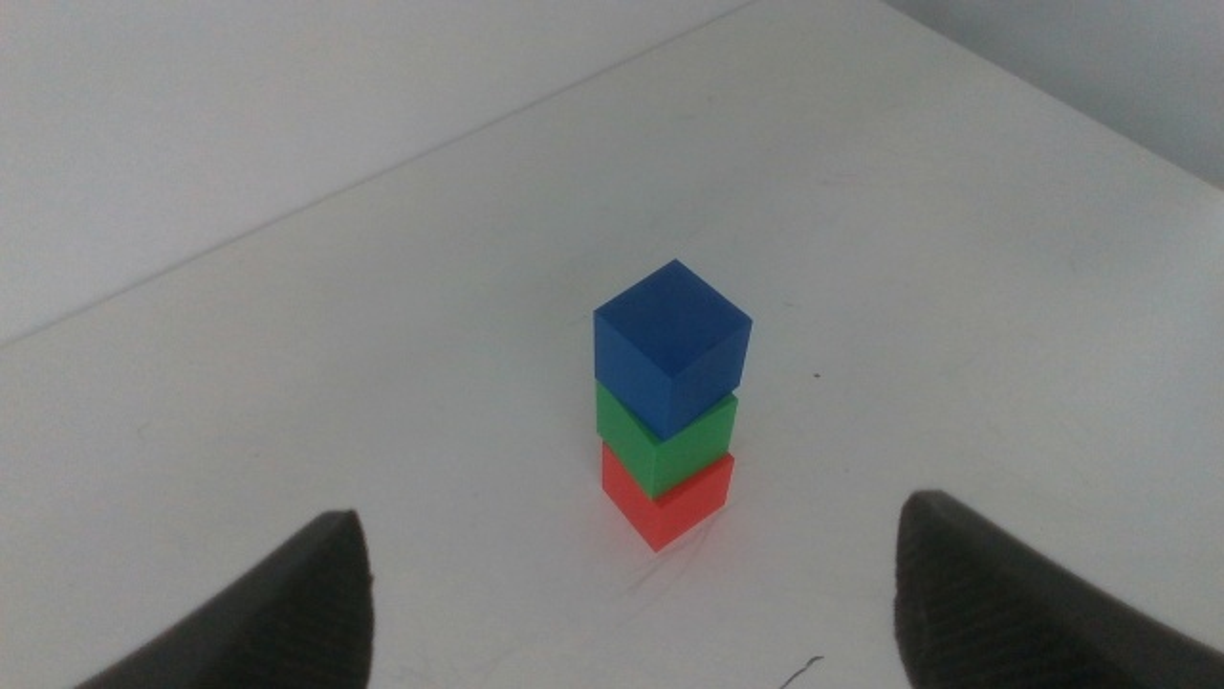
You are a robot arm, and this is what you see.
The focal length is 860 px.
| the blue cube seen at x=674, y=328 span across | 69 millimetres |
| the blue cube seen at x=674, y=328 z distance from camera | 368 millimetres |
